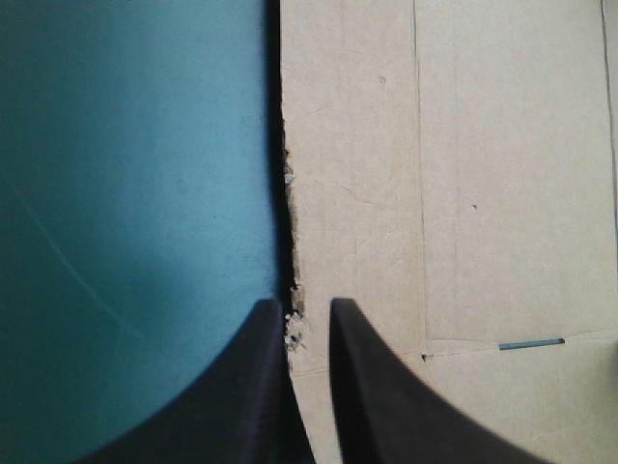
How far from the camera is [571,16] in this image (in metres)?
0.371

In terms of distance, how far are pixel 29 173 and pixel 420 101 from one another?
0.228m

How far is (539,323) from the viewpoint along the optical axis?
333mm

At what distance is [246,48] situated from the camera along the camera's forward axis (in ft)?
0.880

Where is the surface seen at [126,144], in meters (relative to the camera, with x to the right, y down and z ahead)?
(-0.090, -0.032, 0.242)

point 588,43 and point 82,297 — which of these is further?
point 588,43

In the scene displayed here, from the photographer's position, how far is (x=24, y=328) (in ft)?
0.711

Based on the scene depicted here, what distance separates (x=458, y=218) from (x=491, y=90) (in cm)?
9.6

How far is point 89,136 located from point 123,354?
0.350ft

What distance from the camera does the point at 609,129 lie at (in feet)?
1.229

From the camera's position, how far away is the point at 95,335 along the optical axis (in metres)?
0.227

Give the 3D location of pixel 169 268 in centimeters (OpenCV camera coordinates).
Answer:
(-6.9, 3.1, 24.3)

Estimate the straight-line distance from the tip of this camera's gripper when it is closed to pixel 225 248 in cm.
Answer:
14.2

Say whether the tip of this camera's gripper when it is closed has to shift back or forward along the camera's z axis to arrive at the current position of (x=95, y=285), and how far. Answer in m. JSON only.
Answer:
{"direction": "forward", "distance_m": 0.109}

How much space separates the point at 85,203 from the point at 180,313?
0.071 metres

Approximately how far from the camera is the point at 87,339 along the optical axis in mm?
226

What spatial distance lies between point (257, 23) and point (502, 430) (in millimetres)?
297

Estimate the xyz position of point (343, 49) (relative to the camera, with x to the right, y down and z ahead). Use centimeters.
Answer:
(2.3, -9.7, 29.4)

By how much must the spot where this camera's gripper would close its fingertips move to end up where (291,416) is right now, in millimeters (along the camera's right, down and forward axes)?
(-9, 82, 141)

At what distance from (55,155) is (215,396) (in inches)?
7.58

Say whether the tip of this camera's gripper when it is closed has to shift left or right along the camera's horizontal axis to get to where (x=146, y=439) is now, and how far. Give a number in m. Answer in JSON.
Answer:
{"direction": "left", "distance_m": 0.022}

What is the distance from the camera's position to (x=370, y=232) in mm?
290

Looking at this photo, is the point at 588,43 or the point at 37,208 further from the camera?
the point at 588,43

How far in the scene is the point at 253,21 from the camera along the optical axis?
27.2 centimetres

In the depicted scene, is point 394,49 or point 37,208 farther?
point 394,49
